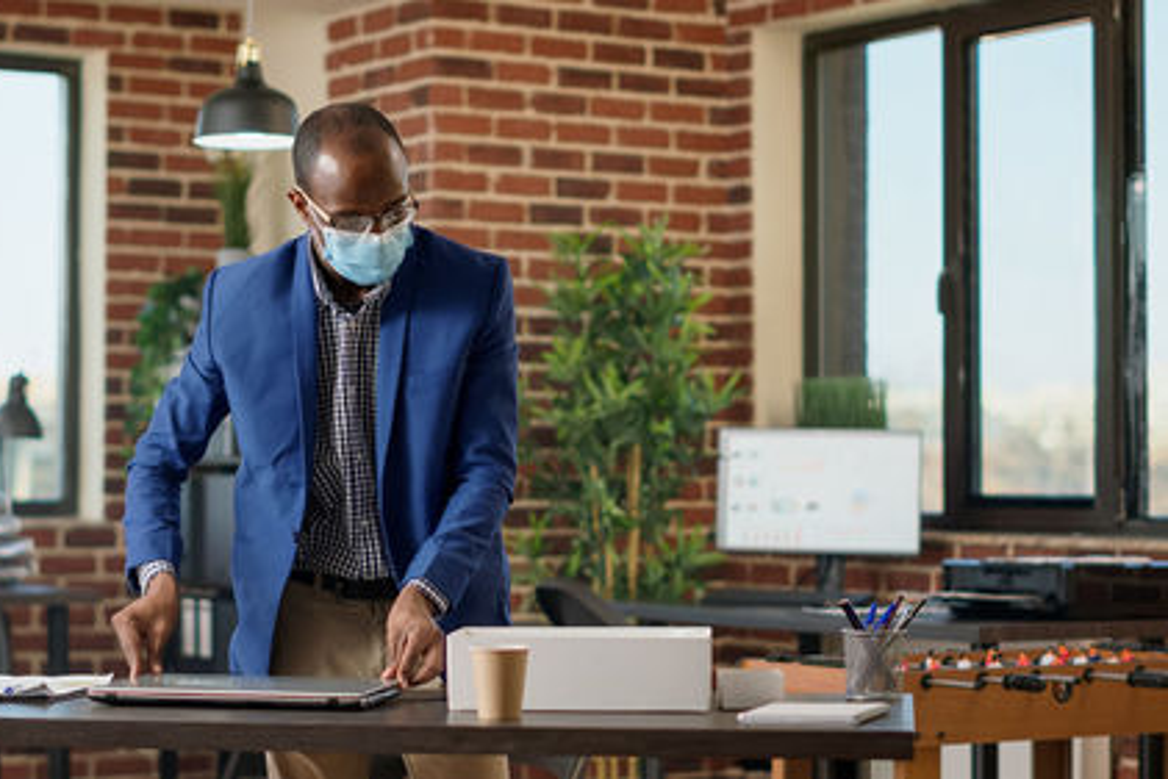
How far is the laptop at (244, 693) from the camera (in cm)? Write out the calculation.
Edges: (90, 687), (401, 695)
Actual size ~ 36.0 cm
Size in pixels = sqrt((401 - 90)**2 + (695 - 687)**2) = 311 px
Focal length ~ 2270 px
Distance from the camera = focal length * actual size / size in pixels = 2270 * 36.0 / 311 = 262.8 cm
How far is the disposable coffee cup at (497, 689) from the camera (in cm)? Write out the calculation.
Edges: (500, 646), (500, 723)
Actual size ~ 8.4 cm
Size in pixels = 723 - 646 = 77 px
Distance from the camera = focal length * actual size / size in pixels = 2270 * 8.4 / 77 = 247.6 cm
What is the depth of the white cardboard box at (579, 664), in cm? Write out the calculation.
Edges: (446, 669), (713, 669)
Actual size ~ 29.9 cm
Size in pixels = 713 - 446 = 267 px
Distance from the camera = focal length * actual size / size in pixels = 2270 * 29.9 / 267 = 254.2 cm
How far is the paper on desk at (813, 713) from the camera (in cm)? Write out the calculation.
Edges: (738, 713), (887, 713)
Actual size ~ 16.1 cm
Size in pixels = 887 - 738 = 149 px
Distance from the camera = focal length * actual size / size in pixels = 2270 * 16.1 / 149 = 245.3 cm
